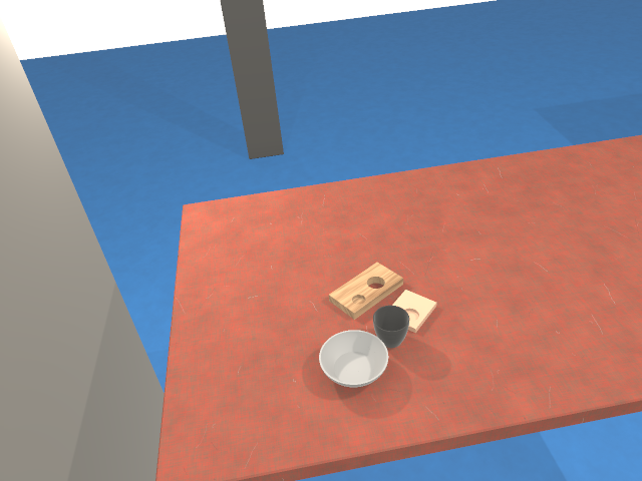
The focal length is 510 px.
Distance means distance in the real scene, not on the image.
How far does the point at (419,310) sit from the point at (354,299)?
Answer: 101 mm
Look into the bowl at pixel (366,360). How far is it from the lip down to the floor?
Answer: 25 mm
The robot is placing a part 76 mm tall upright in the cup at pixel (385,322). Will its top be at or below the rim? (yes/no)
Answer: no
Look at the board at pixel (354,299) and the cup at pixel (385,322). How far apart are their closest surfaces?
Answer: 44 mm
